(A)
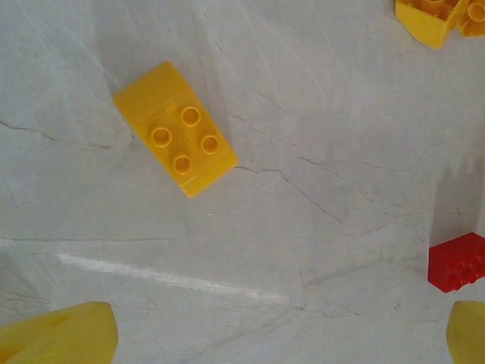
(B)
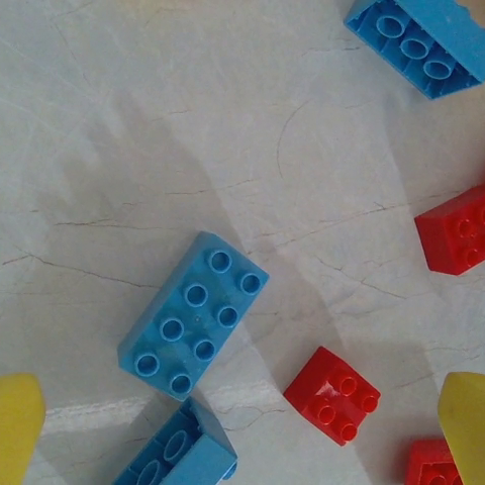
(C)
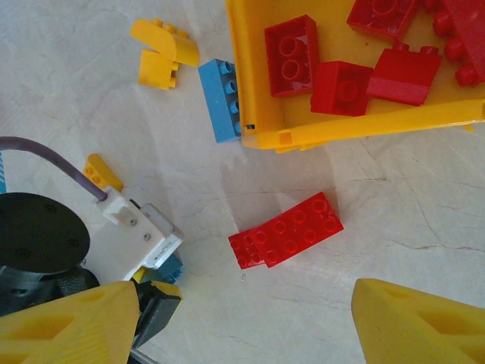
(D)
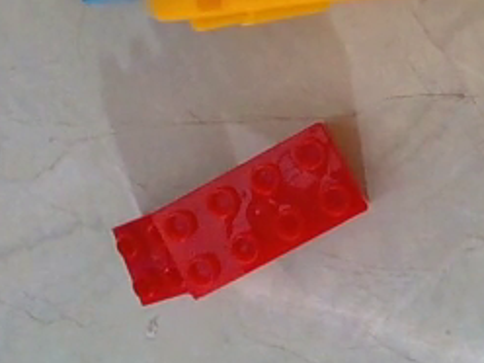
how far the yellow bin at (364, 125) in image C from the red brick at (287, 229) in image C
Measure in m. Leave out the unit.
0.104
